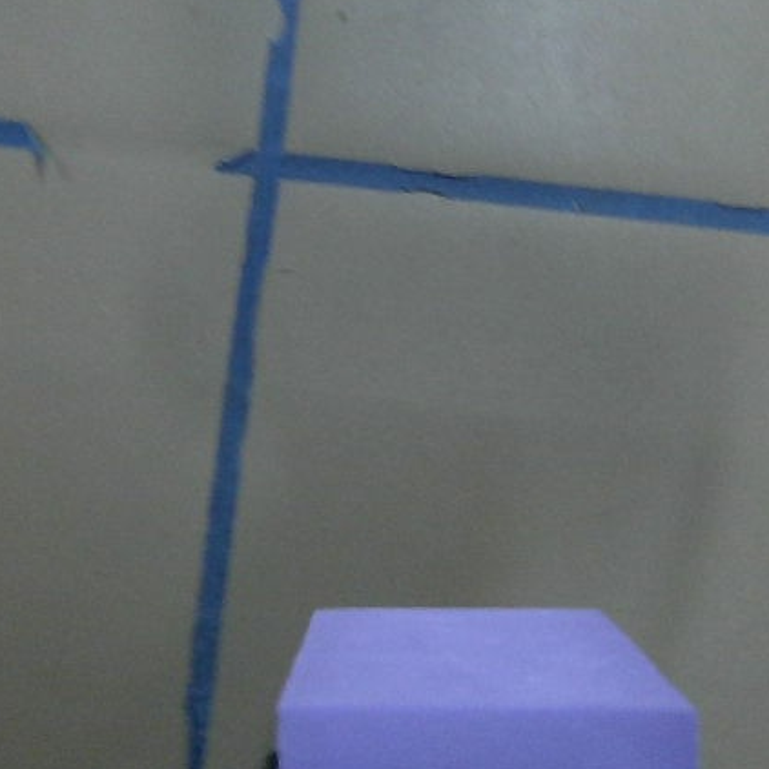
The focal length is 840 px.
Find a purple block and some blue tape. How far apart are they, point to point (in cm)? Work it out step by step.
Purple block: pixel (394, 691), depth: about 12.9 cm
Blue tape: pixel (307, 168), depth: about 30.7 cm
Offset in the image plane: about 12.0 cm
Depth offset = 30.7 - 12.9 = 17.8 cm
Total distance = sqrt(offset in the image plane^2 + depth offset^2) = sqrt(12.0^2 + 17.8^2) = 21.5 cm
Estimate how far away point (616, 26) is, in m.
0.308
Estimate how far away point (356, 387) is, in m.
0.301
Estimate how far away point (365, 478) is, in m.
0.298
